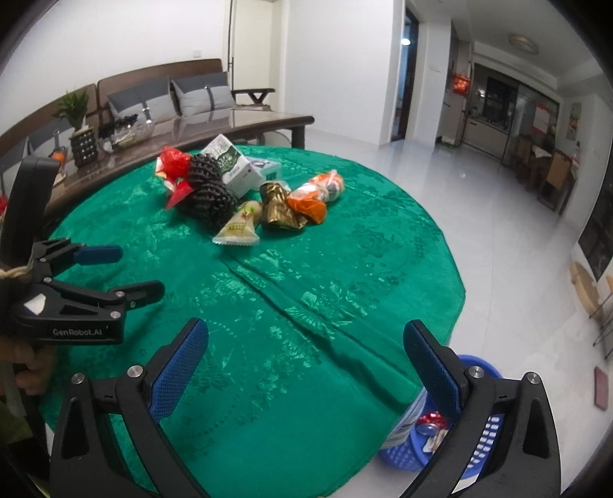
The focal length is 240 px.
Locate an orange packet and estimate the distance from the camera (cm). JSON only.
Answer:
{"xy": [311, 199], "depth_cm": 27.2}

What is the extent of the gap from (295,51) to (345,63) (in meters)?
0.745

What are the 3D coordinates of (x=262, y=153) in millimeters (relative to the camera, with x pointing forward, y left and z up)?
(510, 96, 233)

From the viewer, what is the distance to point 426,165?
212.9 cm

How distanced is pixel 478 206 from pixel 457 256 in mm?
904

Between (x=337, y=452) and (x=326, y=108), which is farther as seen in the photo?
(x=326, y=108)

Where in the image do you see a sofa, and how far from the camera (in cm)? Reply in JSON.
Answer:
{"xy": [160, 96], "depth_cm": 138.8}

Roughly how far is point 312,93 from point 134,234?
289.4cm

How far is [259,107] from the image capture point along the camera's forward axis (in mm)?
1739

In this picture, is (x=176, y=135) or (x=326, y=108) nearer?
(x=176, y=135)

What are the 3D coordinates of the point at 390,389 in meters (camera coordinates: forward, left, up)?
(0.124, -0.054, -0.084)

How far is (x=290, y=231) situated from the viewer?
0.881 ft

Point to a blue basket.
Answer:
(489, 436)

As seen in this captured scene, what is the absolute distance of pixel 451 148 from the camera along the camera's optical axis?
126.49 inches

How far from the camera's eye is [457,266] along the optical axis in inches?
37.16

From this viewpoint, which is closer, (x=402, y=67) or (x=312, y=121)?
(x=312, y=121)

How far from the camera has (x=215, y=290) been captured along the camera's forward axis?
193 millimetres

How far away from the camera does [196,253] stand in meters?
0.230

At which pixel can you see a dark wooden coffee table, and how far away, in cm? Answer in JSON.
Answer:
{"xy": [215, 126], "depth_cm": 70.2}

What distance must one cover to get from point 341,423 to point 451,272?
7.79 inches

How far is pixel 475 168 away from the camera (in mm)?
2475

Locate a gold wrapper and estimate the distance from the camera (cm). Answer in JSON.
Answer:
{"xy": [278, 208], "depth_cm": 25.8}

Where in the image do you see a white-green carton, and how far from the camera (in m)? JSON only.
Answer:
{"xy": [230, 164], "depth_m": 0.299}
